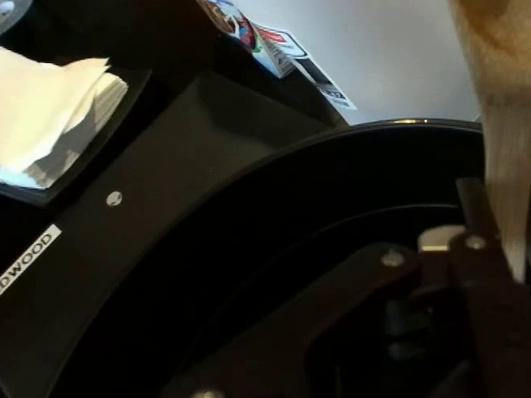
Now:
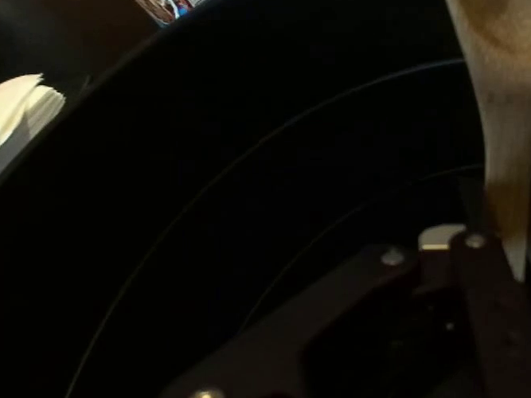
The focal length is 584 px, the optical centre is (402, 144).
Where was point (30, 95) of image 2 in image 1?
[99, 82]
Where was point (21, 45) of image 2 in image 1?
[85, 18]
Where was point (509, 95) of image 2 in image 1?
moved
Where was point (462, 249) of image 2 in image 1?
on the gripper
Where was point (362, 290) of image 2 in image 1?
on the gripper
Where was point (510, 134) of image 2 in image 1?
moved
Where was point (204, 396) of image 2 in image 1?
on the gripper
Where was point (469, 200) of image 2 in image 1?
on the gripper
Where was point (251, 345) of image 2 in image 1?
on the gripper
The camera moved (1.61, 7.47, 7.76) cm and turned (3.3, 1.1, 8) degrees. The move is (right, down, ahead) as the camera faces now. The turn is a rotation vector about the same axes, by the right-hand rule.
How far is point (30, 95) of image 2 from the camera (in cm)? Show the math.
Match in image 1: (99, 82)
Lens distortion: small
With the camera's turn undone = (99, 82) rotated by (-3.3, -1.1, -8) degrees = (82, 159)
Disparity in y = 159 - 95 = 64 px
Pixels from centre = 159 - 144 = 15 px
Depth = (focal length × move down - pixels from centre × move ahead) / disparity = (584 × 7.47 - 15 × 7.76) / 64 = (4362.48 - 116.4) / 64 = 4246.08 / 64 = 66.3 cm
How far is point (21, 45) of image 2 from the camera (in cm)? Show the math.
Match in image 1: (85, 18)
Lens distortion: small
With the camera's turn undone = (85, 18) rotated by (-3.3, -1.1, -8) degrees = (61, 98)
Disparity in y = 98 - 45 = 53 px
Pixels from centre = 98 - 144 = -46 px
Depth = (focal length × move down - pixels from centre × move ahead) / disparity = (584 × 7.47 - (-46) × 7.76) / 53 = (4362.48 - (-356.96)) / 53 = 4719.44 / 53 = 89.0 cm
